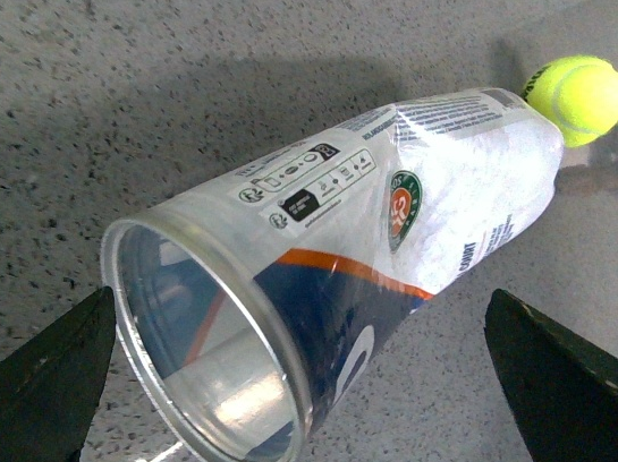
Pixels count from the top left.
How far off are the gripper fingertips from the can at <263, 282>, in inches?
Approx. 0.5 in
